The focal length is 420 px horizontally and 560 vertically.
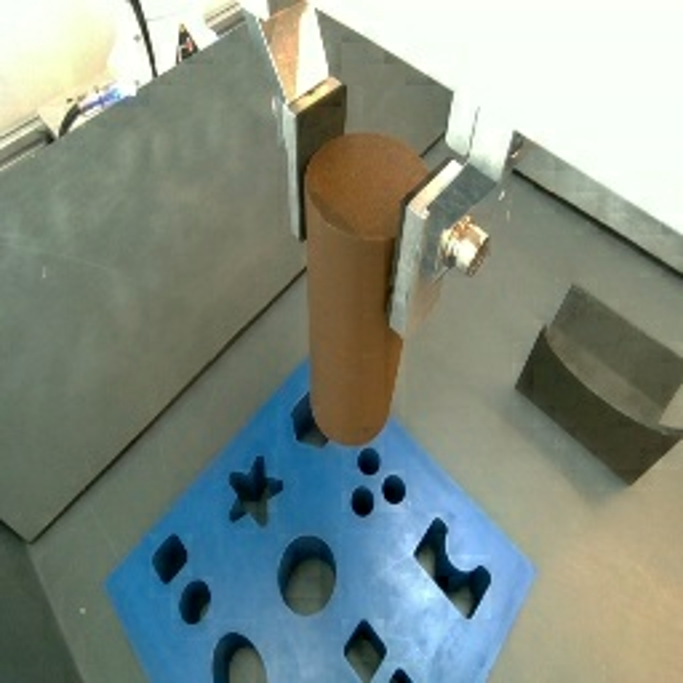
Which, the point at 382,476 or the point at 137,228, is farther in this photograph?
the point at 137,228

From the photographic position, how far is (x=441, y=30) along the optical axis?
625mm

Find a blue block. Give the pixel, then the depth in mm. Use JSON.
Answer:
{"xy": [236, 566], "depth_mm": 310}

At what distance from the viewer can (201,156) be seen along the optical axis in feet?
1.42

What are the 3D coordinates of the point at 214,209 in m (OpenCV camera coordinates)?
(-0.127, -0.108, 0.445)

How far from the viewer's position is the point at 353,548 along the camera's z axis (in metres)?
0.31

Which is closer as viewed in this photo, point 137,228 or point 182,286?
point 137,228

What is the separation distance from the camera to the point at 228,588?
0.996 ft

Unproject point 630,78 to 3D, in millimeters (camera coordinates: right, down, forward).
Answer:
(336, -226, 468)

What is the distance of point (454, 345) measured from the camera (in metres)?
0.46

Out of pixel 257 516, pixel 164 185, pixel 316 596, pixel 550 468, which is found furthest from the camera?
pixel 164 185

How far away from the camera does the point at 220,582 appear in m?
0.30

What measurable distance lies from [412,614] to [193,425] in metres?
0.25

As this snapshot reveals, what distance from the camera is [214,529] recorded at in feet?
1.06

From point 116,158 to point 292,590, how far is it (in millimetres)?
334

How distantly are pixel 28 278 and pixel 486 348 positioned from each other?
1.456 ft

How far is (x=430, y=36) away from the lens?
0.64 m

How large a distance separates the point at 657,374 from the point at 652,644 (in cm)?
19.6
